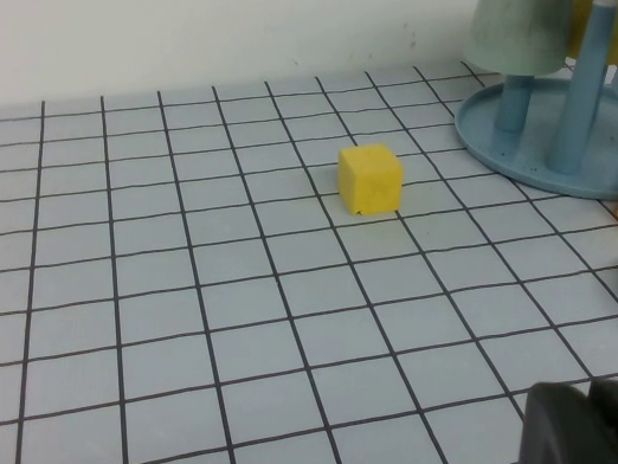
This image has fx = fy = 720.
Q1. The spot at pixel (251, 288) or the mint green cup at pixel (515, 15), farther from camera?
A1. The mint green cup at pixel (515, 15).

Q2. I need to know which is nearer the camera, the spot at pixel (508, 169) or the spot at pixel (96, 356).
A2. The spot at pixel (96, 356).

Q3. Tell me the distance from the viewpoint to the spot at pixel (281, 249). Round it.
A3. 0.46 m.

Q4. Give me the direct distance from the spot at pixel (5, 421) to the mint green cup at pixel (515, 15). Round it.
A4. 0.43 m.

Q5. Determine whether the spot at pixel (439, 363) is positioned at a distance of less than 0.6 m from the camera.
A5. Yes.

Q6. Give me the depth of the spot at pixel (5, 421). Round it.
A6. 0.35 m.

